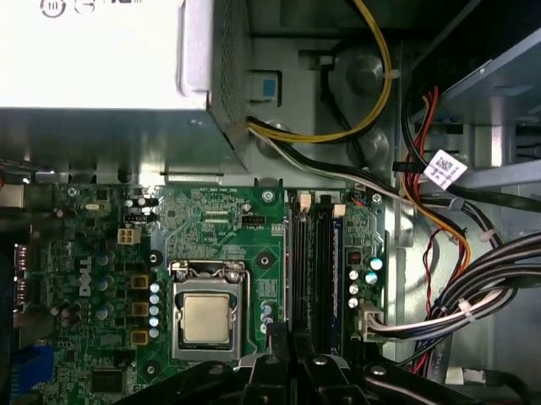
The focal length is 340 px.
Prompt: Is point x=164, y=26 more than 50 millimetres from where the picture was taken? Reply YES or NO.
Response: YES.

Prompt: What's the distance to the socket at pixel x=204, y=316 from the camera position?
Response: Around 218 millimetres.

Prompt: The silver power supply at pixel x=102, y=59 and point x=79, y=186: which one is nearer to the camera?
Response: The silver power supply at pixel x=102, y=59.

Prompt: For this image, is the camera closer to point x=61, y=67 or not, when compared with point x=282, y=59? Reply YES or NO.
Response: YES.

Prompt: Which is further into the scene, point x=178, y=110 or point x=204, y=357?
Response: Point x=204, y=357.

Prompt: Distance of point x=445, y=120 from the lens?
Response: Around 221 millimetres.

